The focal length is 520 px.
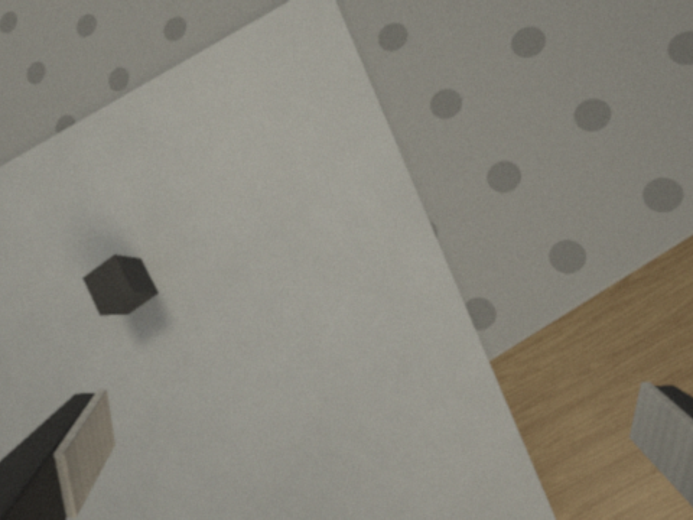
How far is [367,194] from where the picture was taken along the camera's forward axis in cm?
33.0

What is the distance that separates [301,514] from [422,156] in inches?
9.22

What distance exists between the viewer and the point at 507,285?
1.012 ft

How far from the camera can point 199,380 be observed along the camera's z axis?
1.136 feet

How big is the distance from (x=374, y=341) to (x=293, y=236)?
0.280 feet

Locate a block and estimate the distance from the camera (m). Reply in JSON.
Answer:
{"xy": [120, 285], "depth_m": 0.334}

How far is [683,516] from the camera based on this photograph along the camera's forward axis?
36.53 inches

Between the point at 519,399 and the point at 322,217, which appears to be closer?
the point at 322,217

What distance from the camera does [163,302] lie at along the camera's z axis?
1.174 ft

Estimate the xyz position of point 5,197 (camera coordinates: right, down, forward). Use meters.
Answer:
(-0.273, -0.050, 0.400)

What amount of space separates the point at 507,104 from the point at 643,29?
8.0cm

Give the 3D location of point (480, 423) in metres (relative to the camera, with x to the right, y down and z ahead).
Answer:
(0.076, 0.093, 0.303)

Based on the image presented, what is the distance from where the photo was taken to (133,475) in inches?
13.85

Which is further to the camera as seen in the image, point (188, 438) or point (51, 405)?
point (51, 405)

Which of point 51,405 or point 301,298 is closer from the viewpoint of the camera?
point 301,298

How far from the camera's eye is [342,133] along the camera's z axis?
337mm

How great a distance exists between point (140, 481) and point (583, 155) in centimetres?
35.0

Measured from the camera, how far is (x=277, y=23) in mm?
356
